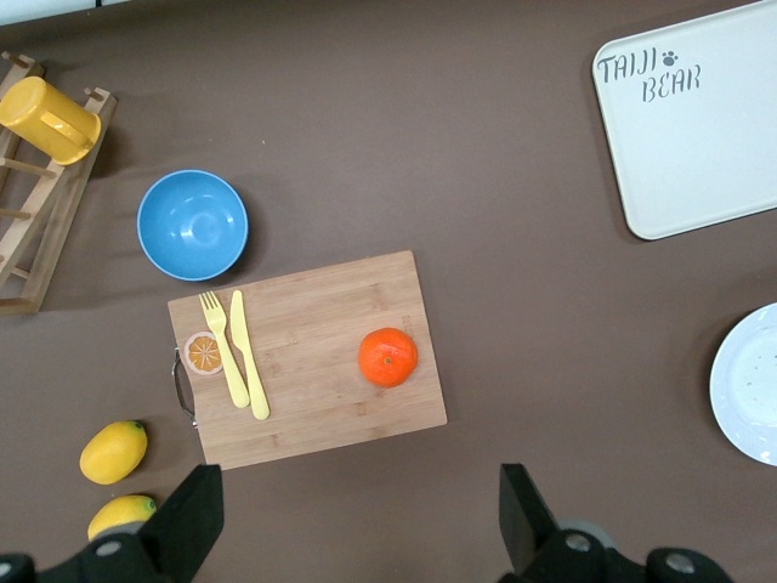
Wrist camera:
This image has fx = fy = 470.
How wide does the orange at (386, 351) measure (mm)?
Answer:
That'd be about 71 mm.
Say the depth of the plate at (743, 381). Answer in mm.
Answer:
Looks like 642 mm.
Determine the distance from the orange at (386, 351) to the plate at (743, 381). Answer in mm.
Answer:
The distance is about 499 mm.
